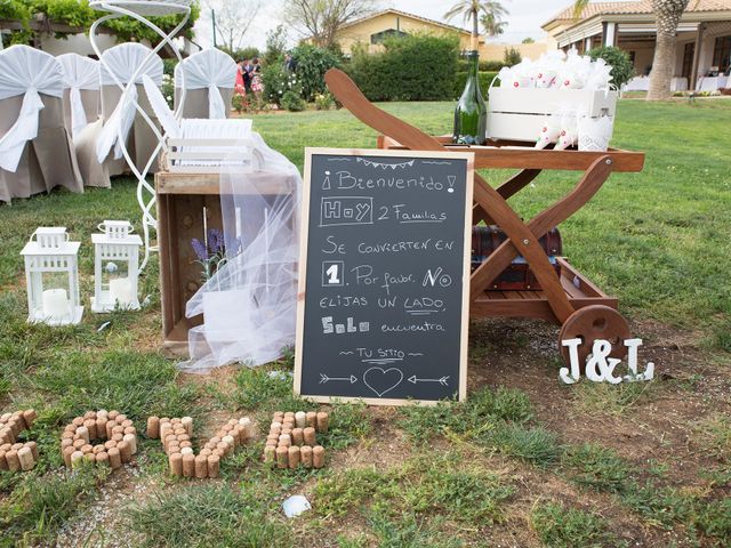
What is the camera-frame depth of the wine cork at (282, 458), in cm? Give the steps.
Opposite edges: (282, 445), (282, 468)
Physical size across the view: about 7.9 cm
Size in pixels = 468 - 445 = 23 px
Focal length: about 680 px
Distance = focal length * physical size / size in pixels = 680 * 7.9 / 23 = 233.6 cm
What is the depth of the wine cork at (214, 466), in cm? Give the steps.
Opposite edges: (213, 454), (213, 478)
Physical size across the view: about 8.3 cm
Size in pixels = 478 - 454 = 24 px
Distance = focal length * physical size / size in pixels = 680 * 8.3 / 24 = 235.2 cm
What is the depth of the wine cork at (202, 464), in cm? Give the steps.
Opposite edges: (201, 453), (201, 478)
Physical size across the view: about 8.6 cm
Size in pixels = 478 - 453 = 25 px
Distance = focal length * physical size / size in pixels = 680 * 8.6 / 25 = 233.9 cm
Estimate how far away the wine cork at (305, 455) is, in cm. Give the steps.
Opposite edges: (306, 445), (306, 468)
Physical size across the view: about 8.0 cm
Size in pixels = 468 - 445 = 23 px
Distance = focal length * physical size / size in pixels = 680 * 8.0 / 23 = 236.5 cm
